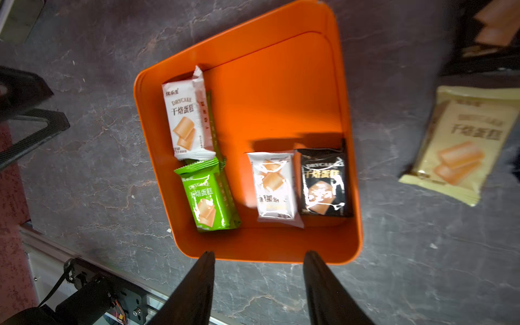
Scanning this photo from top to bottom, which do you reach first, the green packet at [204, 181] or the white packet at [185, 93]? Answer: The white packet
If the photo were cut vertically halfway between the pale yellow packet at [445, 173] and the white packet at [185, 93], would the white packet at [185, 93] be on the right or left piece? Answer: Left
If you stuck a marker halfway between the green packet at [204, 181] and the pale yellow packet at [445, 173], which side of the marker would the pale yellow packet at [445, 173] be on, right or left? Answer: Right
Of the gripper's right or left sides in the wrist camera view, which one lacks the white packet at [185, 93]? Answer: Right
